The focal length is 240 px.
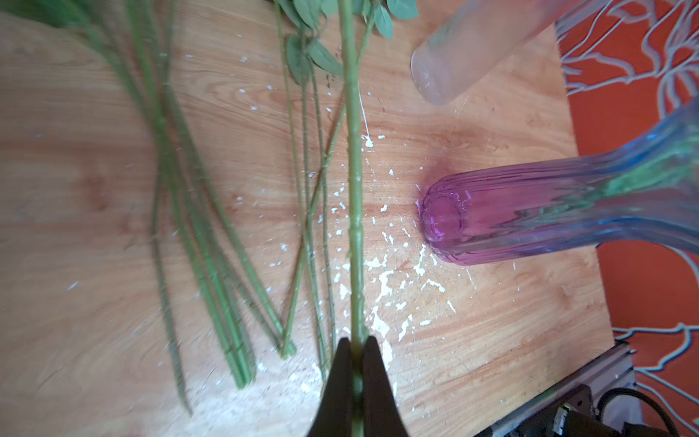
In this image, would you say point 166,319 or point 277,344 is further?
point 277,344

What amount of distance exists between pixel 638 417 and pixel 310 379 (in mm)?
714

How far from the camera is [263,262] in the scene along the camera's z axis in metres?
0.22

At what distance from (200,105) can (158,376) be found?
0.674 feet

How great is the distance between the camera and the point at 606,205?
16.6cm

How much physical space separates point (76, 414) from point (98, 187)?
5.60 inches

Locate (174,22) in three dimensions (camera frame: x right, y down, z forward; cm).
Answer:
(-16.1, -15.6, 21.8)

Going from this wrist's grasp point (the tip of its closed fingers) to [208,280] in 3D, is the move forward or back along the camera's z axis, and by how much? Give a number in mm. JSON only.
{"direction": "forward", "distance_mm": 108}

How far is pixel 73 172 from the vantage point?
176mm

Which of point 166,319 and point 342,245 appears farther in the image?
point 342,245

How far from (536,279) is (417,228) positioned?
0.26 m

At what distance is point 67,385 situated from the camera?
161 millimetres

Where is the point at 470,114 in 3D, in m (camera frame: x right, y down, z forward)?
(0.185, -0.143, 0.392)

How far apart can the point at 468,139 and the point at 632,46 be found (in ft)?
1.65

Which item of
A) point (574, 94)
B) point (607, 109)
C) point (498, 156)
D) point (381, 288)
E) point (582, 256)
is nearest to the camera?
point (381, 288)

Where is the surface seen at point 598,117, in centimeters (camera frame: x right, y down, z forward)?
(57.2, -20.3, 57.6)

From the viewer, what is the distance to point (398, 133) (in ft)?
1.05

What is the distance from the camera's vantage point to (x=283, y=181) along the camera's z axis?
242 mm

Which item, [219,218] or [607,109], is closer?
[219,218]

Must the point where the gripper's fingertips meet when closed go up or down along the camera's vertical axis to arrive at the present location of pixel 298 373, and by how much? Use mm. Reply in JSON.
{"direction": "down", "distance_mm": 89}

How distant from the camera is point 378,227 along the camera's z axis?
0.936 ft

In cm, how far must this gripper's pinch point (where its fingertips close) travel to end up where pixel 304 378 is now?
16.8

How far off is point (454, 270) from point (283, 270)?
0.23 metres

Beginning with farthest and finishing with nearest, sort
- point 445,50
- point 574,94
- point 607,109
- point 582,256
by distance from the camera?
point 574,94 > point 607,109 > point 582,256 > point 445,50

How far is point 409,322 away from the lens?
28.6 centimetres

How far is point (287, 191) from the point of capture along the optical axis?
0.797ft

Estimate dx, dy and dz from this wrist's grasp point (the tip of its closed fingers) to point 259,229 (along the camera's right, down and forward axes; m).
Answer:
(-0.088, -0.034, 0.132)
